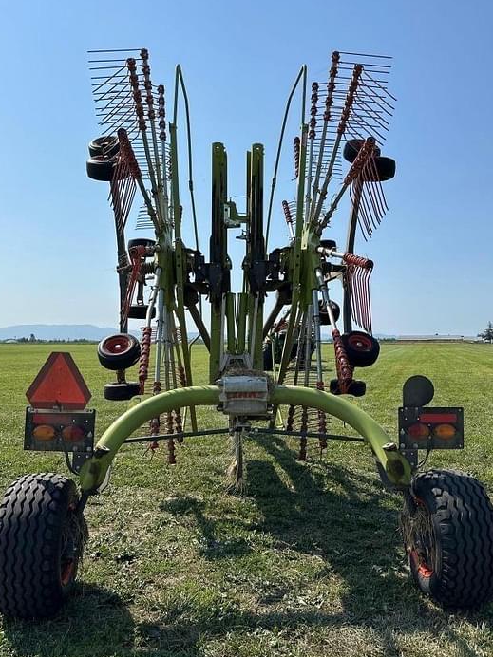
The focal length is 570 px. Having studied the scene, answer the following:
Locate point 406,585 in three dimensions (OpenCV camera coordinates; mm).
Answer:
(1101, 1772, 3897)

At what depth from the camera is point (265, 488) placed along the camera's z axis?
6.47m

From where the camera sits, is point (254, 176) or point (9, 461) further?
point (9, 461)

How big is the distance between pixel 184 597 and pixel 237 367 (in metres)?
2.34

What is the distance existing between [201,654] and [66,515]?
1184mm

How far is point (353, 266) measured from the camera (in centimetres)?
588

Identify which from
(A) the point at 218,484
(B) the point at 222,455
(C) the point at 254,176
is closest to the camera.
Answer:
(C) the point at 254,176

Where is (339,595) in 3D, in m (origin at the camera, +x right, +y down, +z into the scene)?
(0.62, 1.79, 3.78)

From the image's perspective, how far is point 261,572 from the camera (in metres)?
4.14

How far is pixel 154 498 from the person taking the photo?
19.8ft

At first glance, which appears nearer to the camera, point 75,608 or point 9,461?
point 75,608

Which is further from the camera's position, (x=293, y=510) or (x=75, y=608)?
(x=293, y=510)

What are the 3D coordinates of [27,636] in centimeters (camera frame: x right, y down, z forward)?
(-124, 174, 320)

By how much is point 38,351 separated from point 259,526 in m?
55.3

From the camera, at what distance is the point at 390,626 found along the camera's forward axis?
3336 millimetres

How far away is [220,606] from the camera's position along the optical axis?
3.60 meters

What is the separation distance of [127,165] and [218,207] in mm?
959

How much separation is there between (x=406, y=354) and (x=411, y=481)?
44.8 metres

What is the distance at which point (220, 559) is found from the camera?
4.39 m

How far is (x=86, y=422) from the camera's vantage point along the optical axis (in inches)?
148

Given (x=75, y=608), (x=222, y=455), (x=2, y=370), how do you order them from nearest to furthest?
1. (x=75, y=608)
2. (x=222, y=455)
3. (x=2, y=370)

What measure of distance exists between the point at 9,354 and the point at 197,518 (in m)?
46.9

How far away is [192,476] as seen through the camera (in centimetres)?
698
